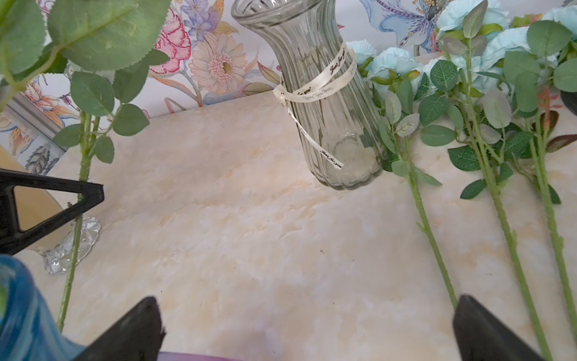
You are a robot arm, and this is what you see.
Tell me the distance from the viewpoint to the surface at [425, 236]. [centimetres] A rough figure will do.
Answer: The depth is 29 cm.
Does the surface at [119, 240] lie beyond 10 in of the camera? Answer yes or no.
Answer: Yes
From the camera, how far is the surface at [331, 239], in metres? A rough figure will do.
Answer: I'd estimate 0.33 m.
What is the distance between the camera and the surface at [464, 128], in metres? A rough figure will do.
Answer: Approximately 0.32 m.
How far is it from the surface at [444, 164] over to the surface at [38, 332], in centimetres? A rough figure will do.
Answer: About 34 cm, straight-line.
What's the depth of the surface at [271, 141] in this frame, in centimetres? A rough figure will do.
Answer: Roughly 47 cm.
